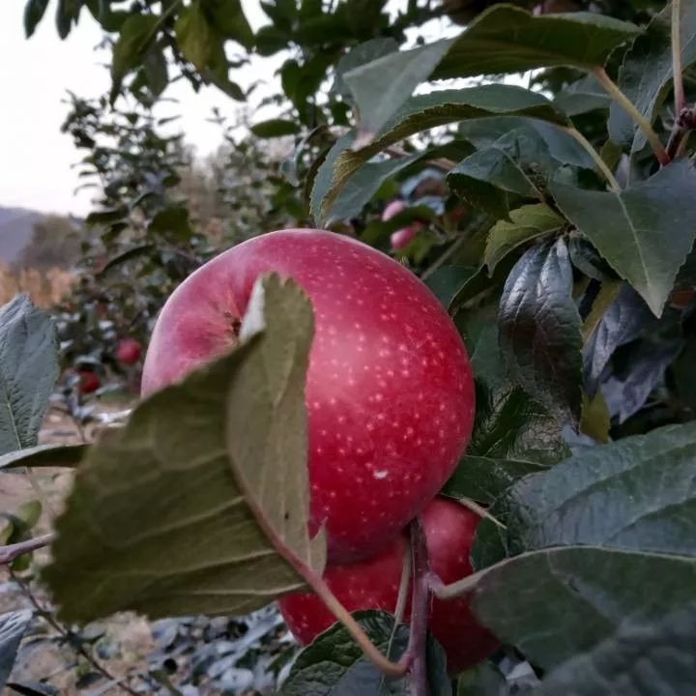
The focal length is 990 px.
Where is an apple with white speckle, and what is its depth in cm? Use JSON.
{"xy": [348, 377], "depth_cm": 23.8}
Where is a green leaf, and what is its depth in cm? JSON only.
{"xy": [199, 484], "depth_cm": 17.8}
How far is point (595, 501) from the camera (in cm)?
21.4
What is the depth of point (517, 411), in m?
0.291
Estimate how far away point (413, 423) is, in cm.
24.6
